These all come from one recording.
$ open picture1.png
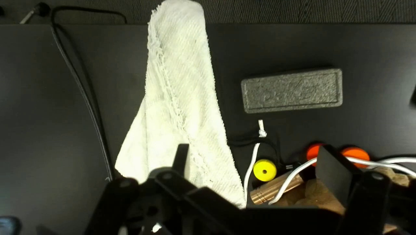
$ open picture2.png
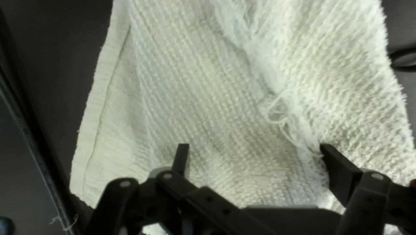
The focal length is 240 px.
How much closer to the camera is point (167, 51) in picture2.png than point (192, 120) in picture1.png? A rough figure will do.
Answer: 0.24 m
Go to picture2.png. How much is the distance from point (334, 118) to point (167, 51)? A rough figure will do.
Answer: 0.11 m
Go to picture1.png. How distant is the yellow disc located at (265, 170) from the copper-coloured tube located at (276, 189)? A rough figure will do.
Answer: 0.03 m
